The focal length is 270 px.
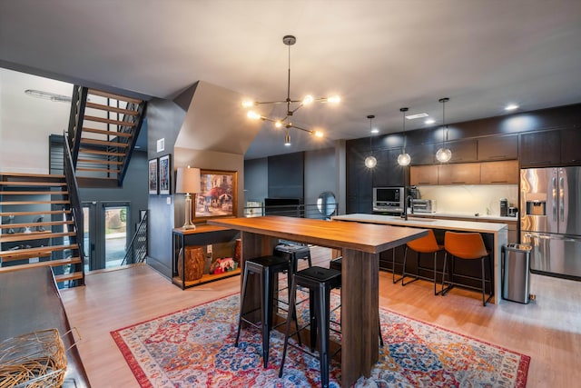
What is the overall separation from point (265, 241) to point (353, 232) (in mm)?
1019

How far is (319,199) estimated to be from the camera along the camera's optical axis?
830 cm

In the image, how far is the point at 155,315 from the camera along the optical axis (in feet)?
9.49

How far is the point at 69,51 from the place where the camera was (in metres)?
2.61

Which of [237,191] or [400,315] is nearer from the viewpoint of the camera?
[400,315]

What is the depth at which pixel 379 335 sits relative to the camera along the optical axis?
2305 millimetres

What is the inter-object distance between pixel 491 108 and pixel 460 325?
3.53 m

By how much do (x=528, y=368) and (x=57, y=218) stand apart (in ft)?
28.0

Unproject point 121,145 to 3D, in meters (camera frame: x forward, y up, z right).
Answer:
(5.47, 0.97, -3.43)

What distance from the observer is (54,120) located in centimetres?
593

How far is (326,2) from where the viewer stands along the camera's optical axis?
1934 millimetres

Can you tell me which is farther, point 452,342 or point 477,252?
point 477,252

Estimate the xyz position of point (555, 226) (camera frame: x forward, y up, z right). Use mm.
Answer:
(4188, -507, 4102)

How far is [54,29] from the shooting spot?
2264mm

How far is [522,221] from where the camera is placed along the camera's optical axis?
14.7 feet

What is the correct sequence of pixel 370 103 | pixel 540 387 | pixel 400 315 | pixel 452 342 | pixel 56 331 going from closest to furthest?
pixel 56 331, pixel 540 387, pixel 452 342, pixel 400 315, pixel 370 103

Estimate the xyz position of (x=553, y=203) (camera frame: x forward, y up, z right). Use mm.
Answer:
(4199, -155, 4085)

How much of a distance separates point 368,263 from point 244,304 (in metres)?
1.28

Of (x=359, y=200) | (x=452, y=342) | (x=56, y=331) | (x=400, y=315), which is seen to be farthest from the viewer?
(x=359, y=200)

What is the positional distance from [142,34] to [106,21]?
257 millimetres

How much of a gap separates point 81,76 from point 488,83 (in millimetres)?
4913

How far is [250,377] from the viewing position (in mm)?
1962

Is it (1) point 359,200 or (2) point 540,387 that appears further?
(1) point 359,200
